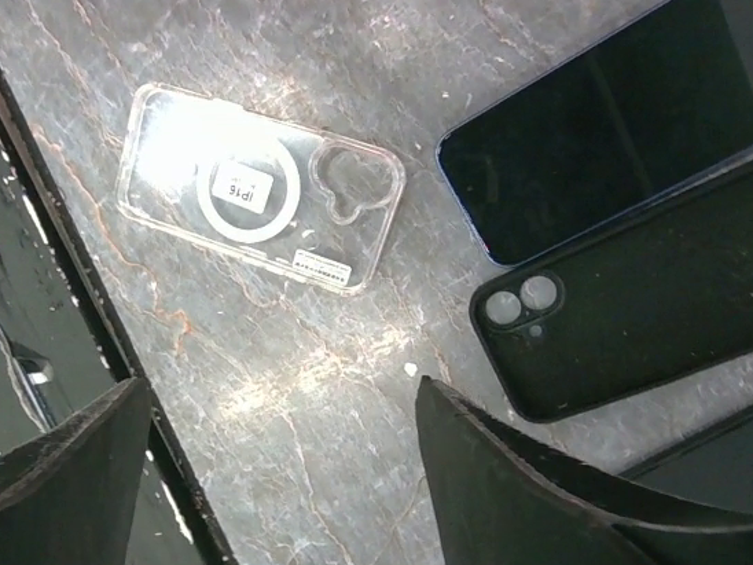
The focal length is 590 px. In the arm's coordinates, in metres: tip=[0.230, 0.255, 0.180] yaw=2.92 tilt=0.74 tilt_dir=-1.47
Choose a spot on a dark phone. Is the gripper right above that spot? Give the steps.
Dark phone: pixel (632, 123)
Where the gripper would land: (375, 296)
Error right in the picture ≈ 0.112 m
Error up in the picture ≈ 0.081 m
Picture right, in the arm's axes = (cos(yaw), sin(yaw)) = (cos(2.92), sin(2.92)) = (-0.976, 0.220)
Picture up, in the arm's axes = (-sin(yaw), cos(yaw)) = (-0.220, -0.976)
Move = error right × picture right + error up × picture up = 0.112 × (-0.976, 0.220) + 0.081 × (-0.220, -0.976) = (-0.127, -0.054) m
Target = tip + move = (0.230, 0.255) + (-0.127, -0.054) = (0.103, 0.201) m
Length of the move = √((-0.127)² + (-0.054)²) = 0.138 m
Lined up (within 0.02 m)? 0.138 ≥ 0.02, so no
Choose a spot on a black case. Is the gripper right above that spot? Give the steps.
Black case: pixel (672, 286)
Where the gripper would land: (375, 296)
Error right in the picture ≈ 0.135 m
Error up in the picture ≈ 0.009 m
Picture right, in the arm's axes = (cos(yaw), sin(yaw)) = (cos(2.92), sin(2.92)) = (-0.976, 0.220)
Picture up, in the arm's axes = (-sin(yaw), cos(yaw)) = (-0.220, -0.976)
Move = error right × picture right + error up × picture up = 0.135 × (-0.976, 0.220) + 0.009 × (-0.220, -0.976) = (-0.134, 0.021) m
Target = tip + move = (0.230, 0.255) + (-0.134, 0.021) = (0.096, 0.276) m
Length of the move = √((-0.134)² + 0.021²) = 0.136 m
Lined up (within 0.02 m)? 0.136 ≥ 0.02, so no
